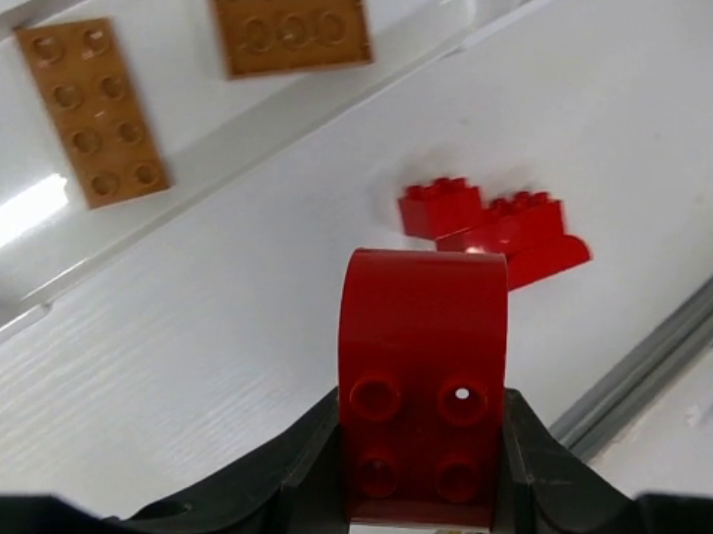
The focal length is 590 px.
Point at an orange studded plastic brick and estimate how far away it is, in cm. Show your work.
Position in the image: (77, 65)
Opposite edges: (54, 123), (133, 94)
Size in the image = √((133 - 54)² + (123 - 94)²) = 84 px
Physical size ≈ 3.0 cm
Depth = focal length × physical size / size in the image = 590 × 3.0 / 84 = 21.1 cm
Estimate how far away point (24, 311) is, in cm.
23.0
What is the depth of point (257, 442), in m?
0.30
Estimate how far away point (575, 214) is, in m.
0.36
